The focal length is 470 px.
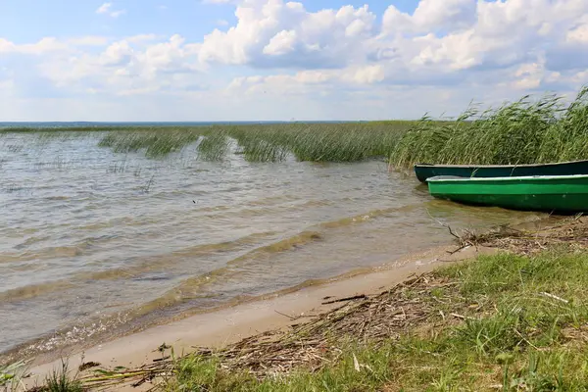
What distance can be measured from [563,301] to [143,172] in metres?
14.8

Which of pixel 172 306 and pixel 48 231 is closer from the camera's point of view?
pixel 172 306

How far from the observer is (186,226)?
344 inches

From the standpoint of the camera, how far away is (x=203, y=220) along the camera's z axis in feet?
30.7

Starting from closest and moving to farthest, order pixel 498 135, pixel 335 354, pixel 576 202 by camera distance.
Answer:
pixel 335 354
pixel 576 202
pixel 498 135

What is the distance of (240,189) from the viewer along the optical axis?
12969mm

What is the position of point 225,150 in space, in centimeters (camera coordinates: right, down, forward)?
(-317, -212, 2172)

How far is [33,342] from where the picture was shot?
425cm

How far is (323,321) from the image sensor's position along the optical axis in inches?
151

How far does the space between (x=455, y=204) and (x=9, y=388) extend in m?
9.42

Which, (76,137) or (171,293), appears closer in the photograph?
(171,293)

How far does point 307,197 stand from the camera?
11906 mm

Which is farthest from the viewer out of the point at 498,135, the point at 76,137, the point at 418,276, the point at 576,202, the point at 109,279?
the point at 76,137

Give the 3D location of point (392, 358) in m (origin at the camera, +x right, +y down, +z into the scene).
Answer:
(0.59, 0.98, 2.82)

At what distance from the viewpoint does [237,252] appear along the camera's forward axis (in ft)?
23.2

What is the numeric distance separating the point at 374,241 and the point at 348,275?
1935 millimetres

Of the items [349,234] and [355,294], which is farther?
[349,234]

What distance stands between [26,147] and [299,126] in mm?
15586

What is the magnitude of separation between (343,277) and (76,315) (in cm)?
305

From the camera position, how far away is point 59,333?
4.44m

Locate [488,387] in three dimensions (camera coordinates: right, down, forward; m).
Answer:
(0.97, 0.96, 2.34)

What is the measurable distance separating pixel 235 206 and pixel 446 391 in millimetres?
8702

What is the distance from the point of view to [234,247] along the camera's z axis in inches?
290
